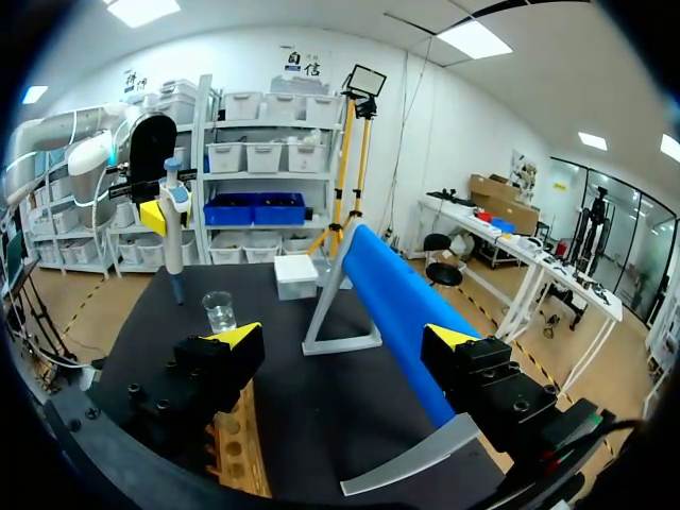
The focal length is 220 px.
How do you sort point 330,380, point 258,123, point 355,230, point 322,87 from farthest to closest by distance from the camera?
point 322,87 → point 258,123 → point 330,380 → point 355,230

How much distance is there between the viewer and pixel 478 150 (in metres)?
2.673

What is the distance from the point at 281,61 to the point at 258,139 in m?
0.911

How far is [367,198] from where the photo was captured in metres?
2.491

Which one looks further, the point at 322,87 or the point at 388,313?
the point at 322,87

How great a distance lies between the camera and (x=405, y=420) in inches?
10.92

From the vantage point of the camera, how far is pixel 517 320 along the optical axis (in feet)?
4.283

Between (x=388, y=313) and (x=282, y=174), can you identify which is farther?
(x=282, y=174)

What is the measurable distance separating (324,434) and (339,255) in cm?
28.4

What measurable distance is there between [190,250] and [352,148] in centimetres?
187.5

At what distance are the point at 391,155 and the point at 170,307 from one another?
2.483 m

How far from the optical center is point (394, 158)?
7.873 ft

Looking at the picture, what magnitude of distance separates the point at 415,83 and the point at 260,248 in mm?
2556

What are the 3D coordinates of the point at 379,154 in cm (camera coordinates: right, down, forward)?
(39.3, -104.1, 233.2)

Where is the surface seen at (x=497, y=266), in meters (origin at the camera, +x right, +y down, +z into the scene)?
(2.254, 0.268, 2.740)

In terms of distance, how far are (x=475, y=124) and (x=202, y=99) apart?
10.946 feet

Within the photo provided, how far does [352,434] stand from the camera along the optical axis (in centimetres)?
25.5

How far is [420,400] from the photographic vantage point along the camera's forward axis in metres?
0.134

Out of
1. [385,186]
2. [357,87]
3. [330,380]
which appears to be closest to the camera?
[330,380]

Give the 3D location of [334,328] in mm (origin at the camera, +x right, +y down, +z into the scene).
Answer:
(-24, 183, 484)

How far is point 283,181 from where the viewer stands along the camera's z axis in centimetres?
216.8

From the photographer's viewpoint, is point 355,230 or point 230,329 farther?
point 230,329

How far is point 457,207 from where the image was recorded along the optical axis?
1917mm
